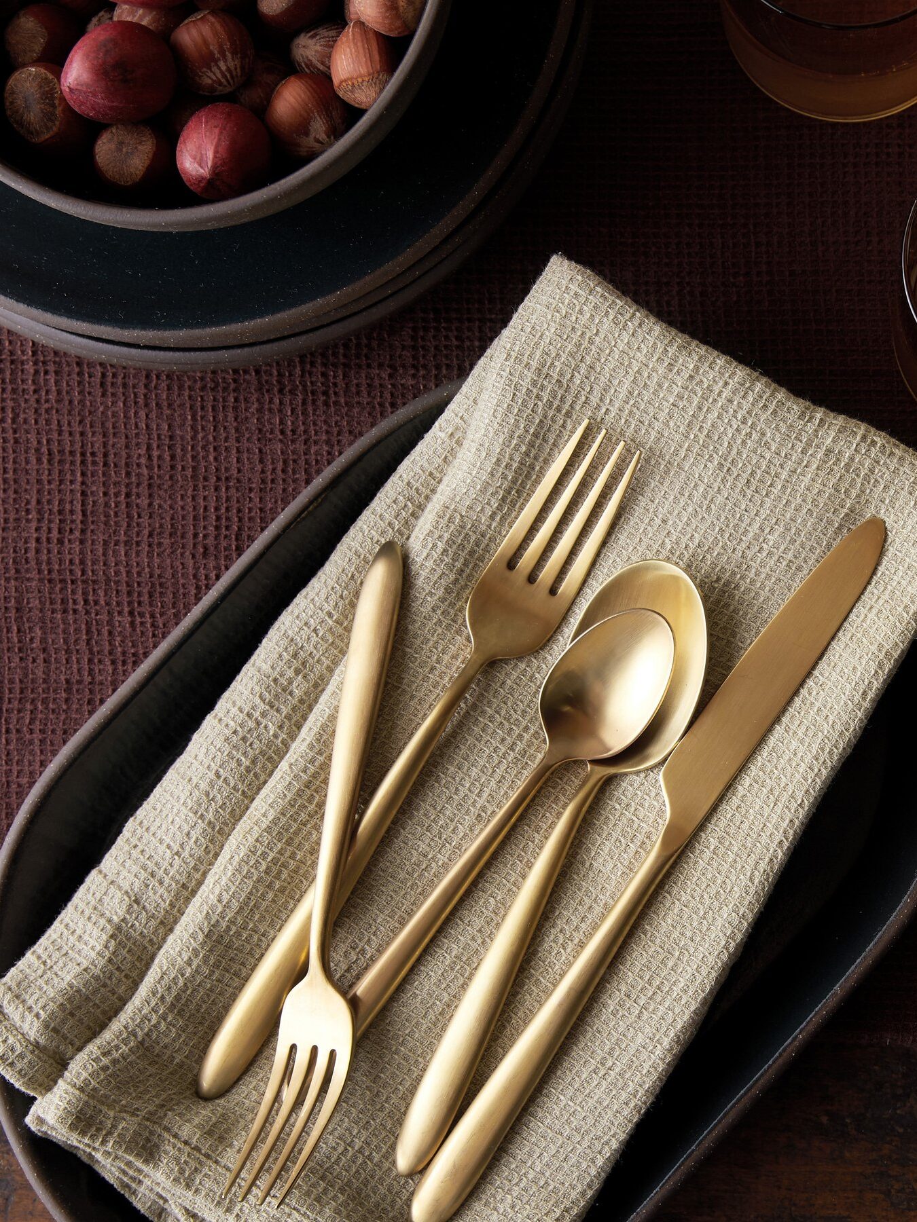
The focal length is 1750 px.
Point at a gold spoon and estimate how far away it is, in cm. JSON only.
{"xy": [551, 858], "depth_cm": 46.2}
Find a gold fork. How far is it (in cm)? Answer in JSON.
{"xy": [490, 635], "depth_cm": 47.3}
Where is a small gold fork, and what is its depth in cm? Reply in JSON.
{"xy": [317, 992], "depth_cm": 45.0}
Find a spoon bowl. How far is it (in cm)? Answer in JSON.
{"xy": [606, 684], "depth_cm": 46.8}
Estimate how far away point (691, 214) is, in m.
0.527
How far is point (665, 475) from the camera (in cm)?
47.9
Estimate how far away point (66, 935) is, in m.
0.461
